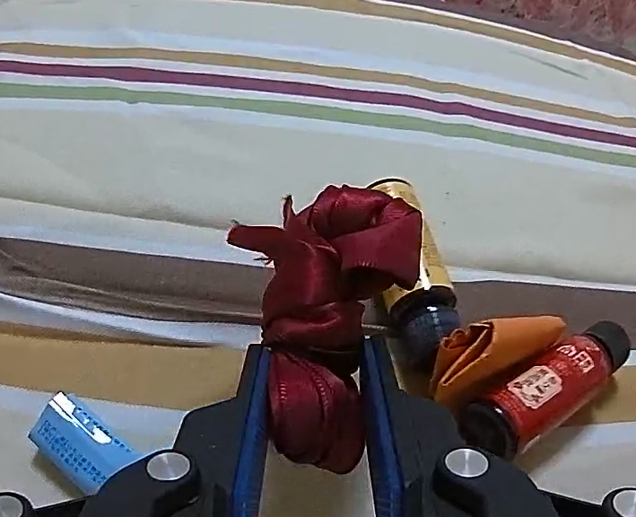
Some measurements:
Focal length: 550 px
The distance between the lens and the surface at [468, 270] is 21 cm.
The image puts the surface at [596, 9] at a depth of 86 cm.
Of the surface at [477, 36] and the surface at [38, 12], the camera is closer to the surface at [38, 12].
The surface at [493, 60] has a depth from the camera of 33 cm.
